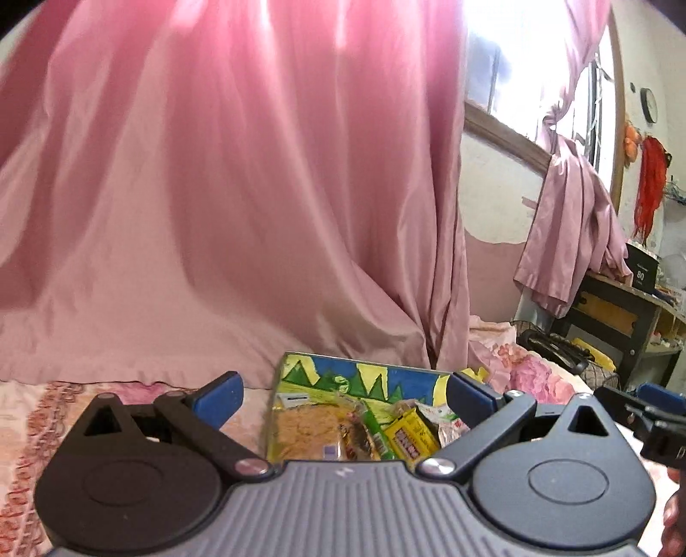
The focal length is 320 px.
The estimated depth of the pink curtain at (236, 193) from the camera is 383 mm.
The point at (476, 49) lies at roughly 585 mm from the camera.
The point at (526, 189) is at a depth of 719 mm.
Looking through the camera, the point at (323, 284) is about 436 mm away.
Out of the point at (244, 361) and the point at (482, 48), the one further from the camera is the point at (482, 48).
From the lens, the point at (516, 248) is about 763 mm away.
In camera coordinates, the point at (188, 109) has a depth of 373 mm.
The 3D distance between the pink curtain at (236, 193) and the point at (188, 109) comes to 175 mm.
